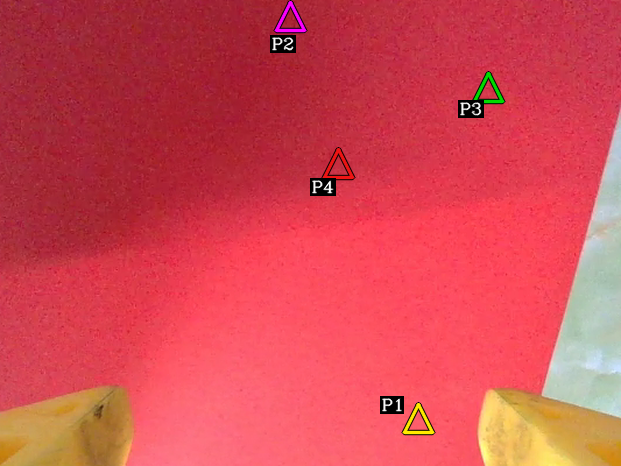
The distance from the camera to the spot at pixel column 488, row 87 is 0.13 meters.
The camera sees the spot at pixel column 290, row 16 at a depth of 0.11 meters.
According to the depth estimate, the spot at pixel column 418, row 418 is 0.16 meters from the camera.
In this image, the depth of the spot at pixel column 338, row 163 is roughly 0.13 meters.
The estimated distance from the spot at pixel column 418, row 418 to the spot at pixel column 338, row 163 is 0.09 meters.
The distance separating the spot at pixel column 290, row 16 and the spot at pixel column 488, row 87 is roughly 0.06 meters.
